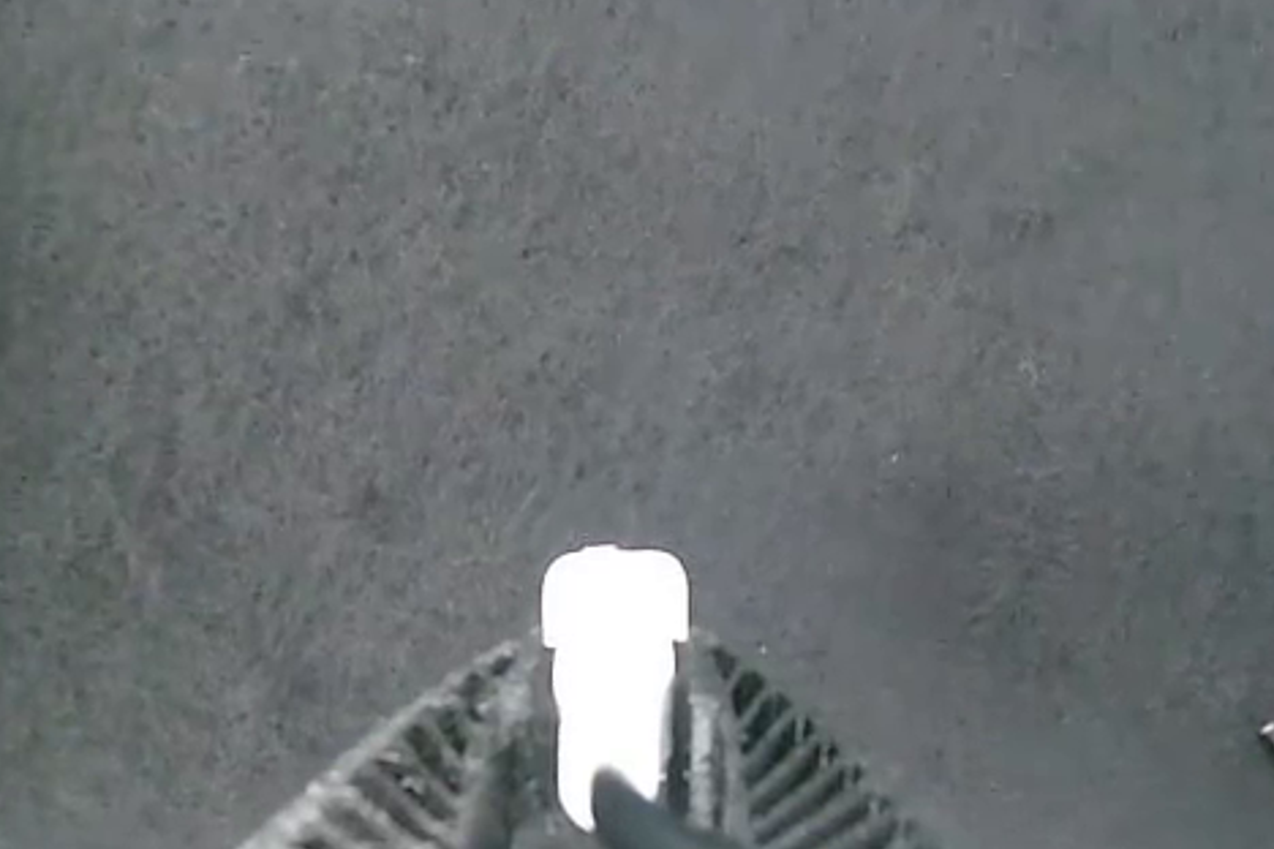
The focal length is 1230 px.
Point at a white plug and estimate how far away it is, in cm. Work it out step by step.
Location: (616, 605)
Opposite edges: (553, 687), (671, 687)
Apparent size = 671 - 553 = 118 px
Real size ~ 1.2 cm
Depth = focal length * real size / apparent size = 1230 * 1.2 / 118 = 12.5 cm
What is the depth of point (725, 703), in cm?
11.9
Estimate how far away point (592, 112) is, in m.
0.20
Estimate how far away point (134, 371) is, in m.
0.20
